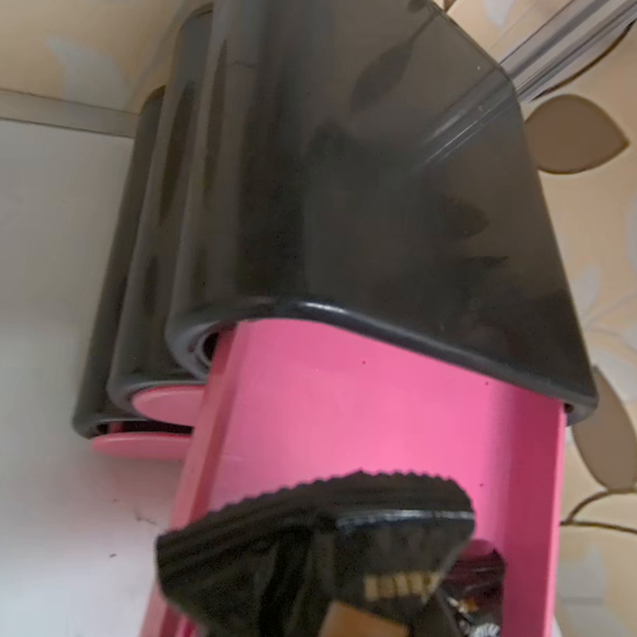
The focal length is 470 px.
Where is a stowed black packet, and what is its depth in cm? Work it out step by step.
Pixel: (285, 553)
Opposite edges: (164, 592), (435, 592)
Apparent span = 435 − 164 = 271 px
Actual span ≈ 4.2 cm
Distance from the camera = focal length × actual span / apparent span = 470 × 4.2 / 271 = 7.3 cm
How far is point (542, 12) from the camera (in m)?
0.41
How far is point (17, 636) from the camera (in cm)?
19.4
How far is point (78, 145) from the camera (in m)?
0.29
